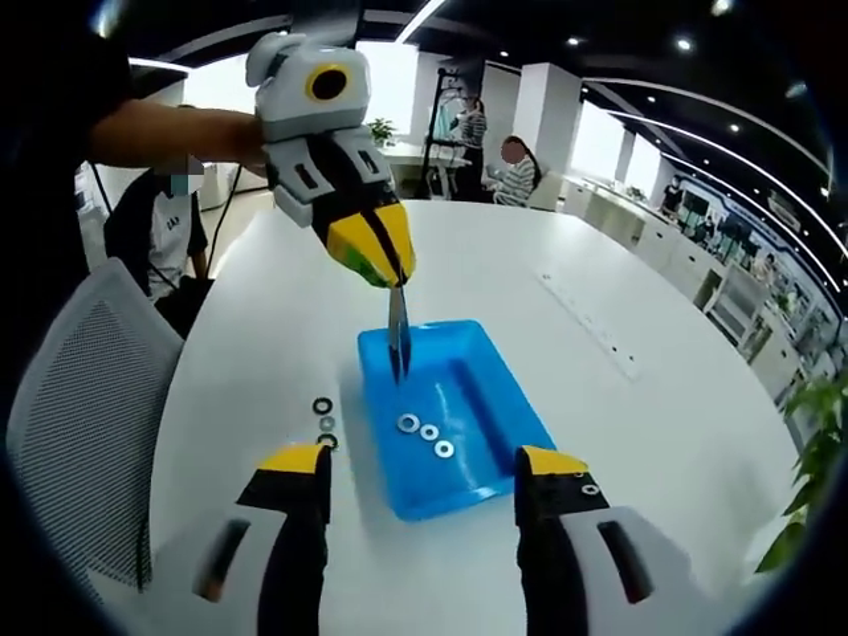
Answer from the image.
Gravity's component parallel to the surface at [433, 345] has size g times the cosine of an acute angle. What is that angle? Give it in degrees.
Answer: 9 deg.
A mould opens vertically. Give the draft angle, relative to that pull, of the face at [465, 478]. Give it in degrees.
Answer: 89 deg.
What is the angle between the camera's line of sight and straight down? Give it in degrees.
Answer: 52 deg.
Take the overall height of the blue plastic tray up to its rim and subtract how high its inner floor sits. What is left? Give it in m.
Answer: 0.050m.
